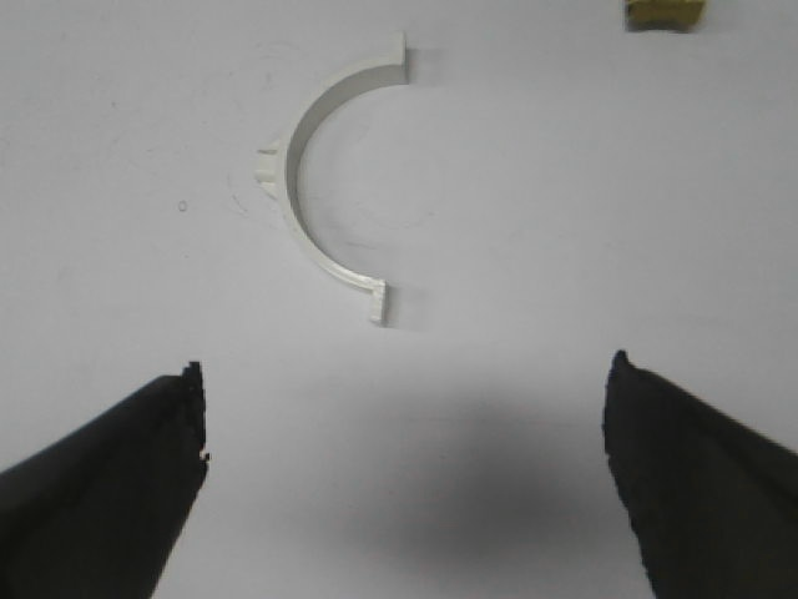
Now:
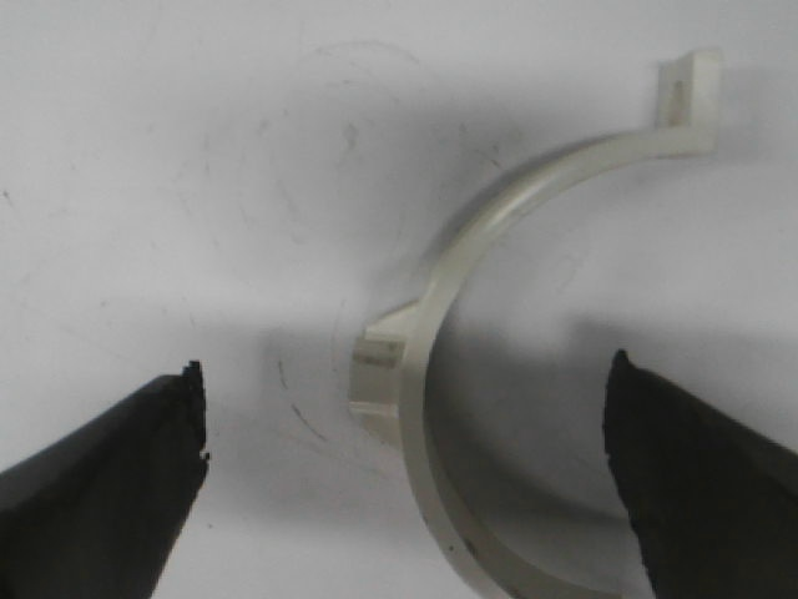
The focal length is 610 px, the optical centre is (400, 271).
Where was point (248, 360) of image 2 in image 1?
[215, 175]
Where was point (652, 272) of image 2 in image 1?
[399, 131]
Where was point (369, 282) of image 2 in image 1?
[273, 139]
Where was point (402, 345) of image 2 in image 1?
[283, 157]
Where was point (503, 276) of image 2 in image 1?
[333, 135]
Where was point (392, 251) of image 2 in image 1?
[284, 125]
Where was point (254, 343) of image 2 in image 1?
[218, 167]
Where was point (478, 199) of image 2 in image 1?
[323, 102]
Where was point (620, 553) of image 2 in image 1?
[387, 262]
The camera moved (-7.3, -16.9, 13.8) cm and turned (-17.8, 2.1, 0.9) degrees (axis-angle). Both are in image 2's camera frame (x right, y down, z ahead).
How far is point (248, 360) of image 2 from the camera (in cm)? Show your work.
Same point in image 1: (215, 175)
Lens distortion: small
Corrected for the turn = (215, 175) rotated by (17.8, -2.1, -0.9) degrees = (166, -35)
Shift in y = -35 - 360 = -395 px
Pixels from centre = -35 - 271 = -306 px
Depth = (focal length × move down - pixels from centre × move ahead) / shift = (610 × (-16.9) - (-306) × 13.8) / (-395) = (-10309 - (-4222.8)) / (-395) = -6086.2 / (-395) = 15.4 cm
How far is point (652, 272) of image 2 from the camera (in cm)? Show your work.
Same point in image 1: (399, 131)
Lens distortion: small
Corrected for the turn = (399, 131) rotated by (17.8, -2.1, -0.9) degrees = (371, -92)
Shift in y = -92 - 272 = -364 px
Pixels from centre = -92 - 271 = -363 px
Depth = (focal length × move down - pixels from centre × move ahead) / shift = (610 × (-16.9) - (-363) × 13.8) / (-364) = (-10309 - (-5009.4)) / (-364) = -5299.6 / (-364) = 14.6 cm
